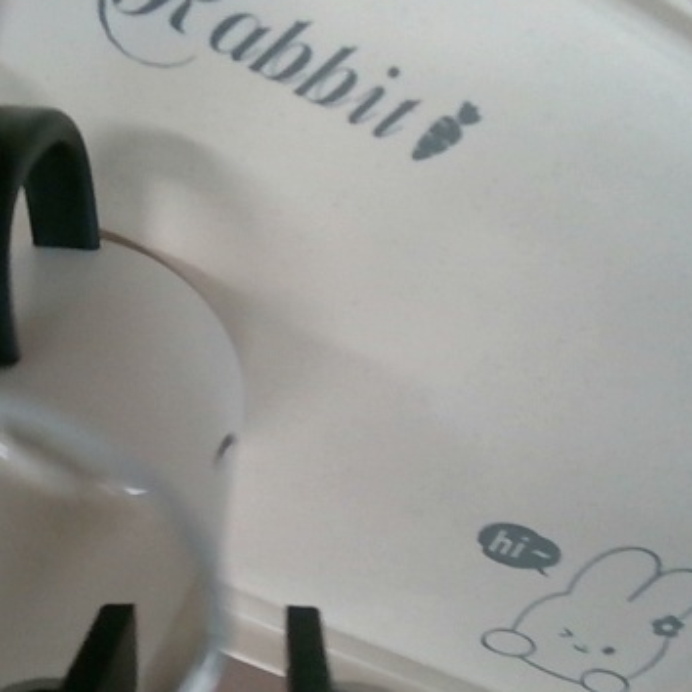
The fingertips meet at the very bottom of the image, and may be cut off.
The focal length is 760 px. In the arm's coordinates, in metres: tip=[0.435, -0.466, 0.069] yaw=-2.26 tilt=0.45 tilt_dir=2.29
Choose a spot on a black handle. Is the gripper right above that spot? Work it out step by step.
Black handle: at (2, 151)
Spot straight below the gripper: (207, 675)
Gap right in the image ≈ -0.030 m
Gap up in the image ≈ 0.109 m
Image right, in the arm's axes = (cos(yaw), sin(yaw)) = (cos(-2.26), sin(-2.26)) = (-0.636, -0.772)
Image up, in the arm's axes = (-sin(yaw), cos(yaw)) = (0.772, -0.636)
Move = gap right * image right + gap up * image up = -0.030 * (-0.636, -0.772) + 0.109 * (0.772, -0.636) = (0.103, -0.046) m
New position = tip + move = (0.435, -0.466) + (0.103, -0.046) = (0.538, -0.512) m
Length of the move = sqrt(0.103^2 + (-0.046)^2) = 0.113 m
Lined up (within 0.02 m)? 0.113 >= 0.02, so no
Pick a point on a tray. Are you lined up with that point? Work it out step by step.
Tray: at (524, 233)
Spot straight below the gripper: (207, 675)
Gap right in the image ≈ 0.072 m
Gap up in the image ≈ 0.076 m
Image right, in the arm's axes = (cos(yaw), sin(yaw)) = (cos(-2.26), sin(-2.26)) = (-0.636, -0.772)
Image up, in the arm's axes = (-sin(yaw), cos(yaw)) = (0.772, -0.636)
Move = gap right * image right + gap up * image up = 0.072 * (-0.636, -0.772) + 0.076 * (0.772, -0.636) = (0.013, -0.104) m
New position = tip + move = (0.435, -0.466) + (0.013, -0.104) = (0.448, -0.570) m
Length of the move = sqrt(0.013^2 + (-0.104)^2) = 0.105 m
Lined up (within 0.02 m)? 0.105 >= 0.02, so no
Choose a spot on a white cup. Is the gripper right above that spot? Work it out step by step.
White cup: at (10, 474)
Spot straight below the gripper: (207, 675)
Gap right in the image ≈ -0.066 m
Gap up in the image ≈ 0.004 m
Image right, in the arm's axes = (cos(yaw), sin(yaw)) = (cos(-2.26), sin(-2.26)) = (-0.636, -0.772)
Image up, in the arm's axes = (-sin(yaw), cos(yaw)) = (0.772, -0.636)
Move = gap right * image right + gap up * image up = -0.066 * (-0.636, -0.772) + 0.004 * (0.772, -0.636) = (0.045, 0.048) m
New position = tip + move = (0.435, -0.466) + (0.045, 0.048) = (0.480, -0.418) m
Length of the move = sqrt(0.045^2 + 0.048^2) = 0.066 m
Lined up (within 0.02 m)? 0.066 >= 0.02, so no
